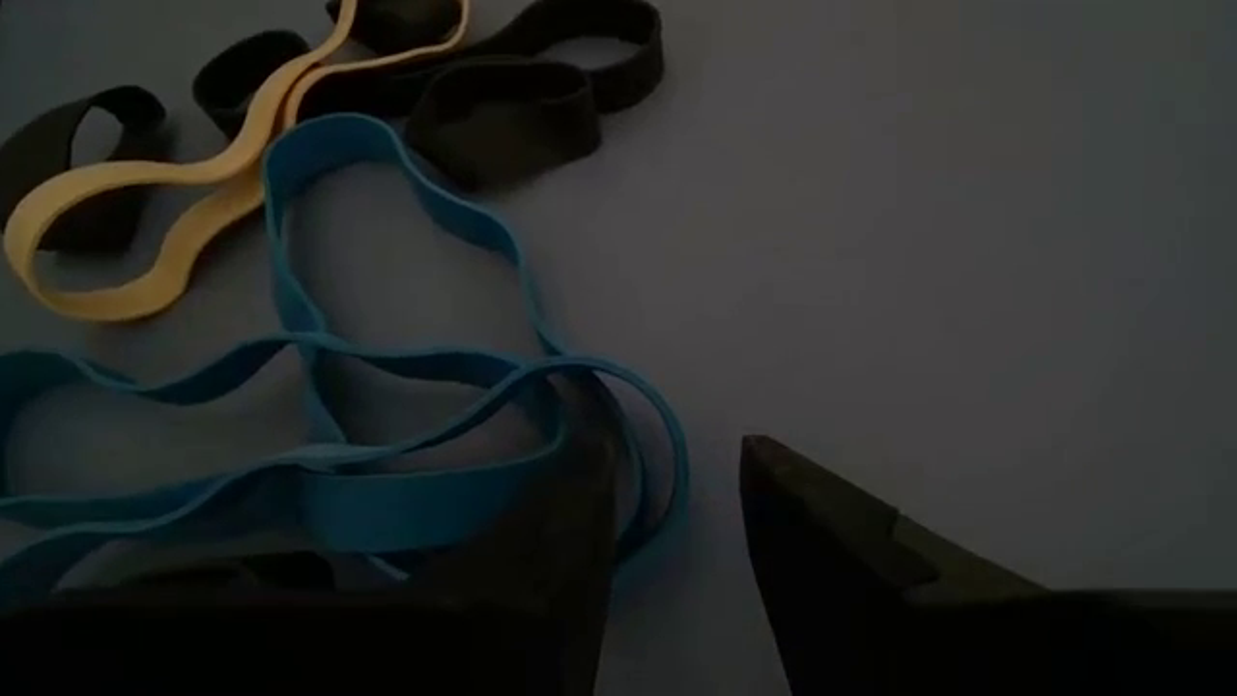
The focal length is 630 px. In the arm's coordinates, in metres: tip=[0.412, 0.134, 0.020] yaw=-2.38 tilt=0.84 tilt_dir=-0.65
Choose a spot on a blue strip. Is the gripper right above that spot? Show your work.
Blue strip: pixel (323, 490)
Spot straight below the gripper: (689, 483)
Error right in the image ≈ -0.071 m
Error up in the image ≈ -0.002 m
Image right, in the arm's axes = (cos(yaw), sin(yaw)) = (cos(-2.38), sin(-2.38)) = (-0.724, -0.690)
Image up, in the arm's axes = (-sin(yaw), cos(yaw)) = (0.690, -0.724)
Move = error right × image right + error up × image up = -0.071 × (-0.724, -0.690) + (-0.002) × (0.690, -0.724) = (0.050, 0.050) m
Goal = tip + move = (0.412, 0.134) + (0.050, 0.050) = (0.462, 0.184) m
Distance to move = √(0.050² + 0.050²) = 0.071 m
Lined up (within 0.02 m)? 0.071 ≥ 0.02, so no
